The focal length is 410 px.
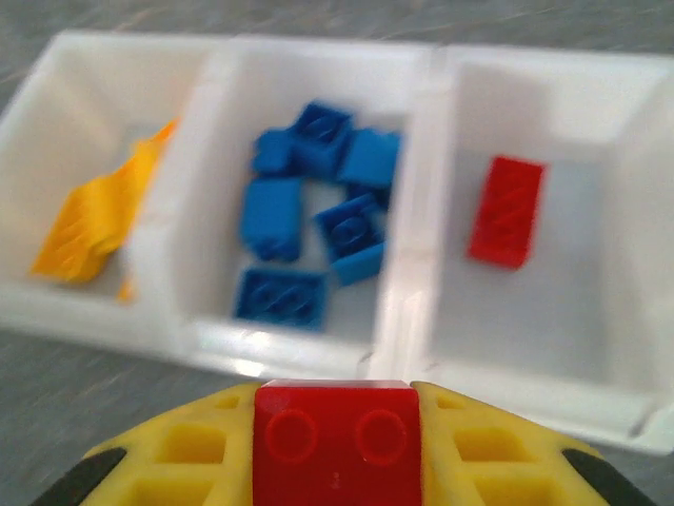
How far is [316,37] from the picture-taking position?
351mm

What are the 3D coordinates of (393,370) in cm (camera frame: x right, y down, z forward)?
(2.4, 5.5, 18.6)

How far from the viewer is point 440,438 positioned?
0.221 feet

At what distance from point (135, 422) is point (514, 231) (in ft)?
0.796

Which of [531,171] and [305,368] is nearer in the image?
[305,368]

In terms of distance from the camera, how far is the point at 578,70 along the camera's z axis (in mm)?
208

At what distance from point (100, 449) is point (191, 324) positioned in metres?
0.148

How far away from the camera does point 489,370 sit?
7.21 inches

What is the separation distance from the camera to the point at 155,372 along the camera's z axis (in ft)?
0.804

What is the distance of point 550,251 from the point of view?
24.8 centimetres

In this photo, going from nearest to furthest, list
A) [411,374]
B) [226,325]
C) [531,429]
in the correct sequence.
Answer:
1. [531,429]
2. [411,374]
3. [226,325]

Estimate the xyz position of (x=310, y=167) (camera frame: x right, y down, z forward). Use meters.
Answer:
(-0.020, -0.052, 0.261)

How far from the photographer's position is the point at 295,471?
65 mm

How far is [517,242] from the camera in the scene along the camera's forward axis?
0.231 metres

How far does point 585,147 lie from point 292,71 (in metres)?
0.185

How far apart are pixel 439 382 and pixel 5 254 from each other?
252 millimetres

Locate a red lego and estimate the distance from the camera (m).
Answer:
(337,436), 0.068 m

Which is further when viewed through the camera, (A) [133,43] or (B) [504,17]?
(B) [504,17]
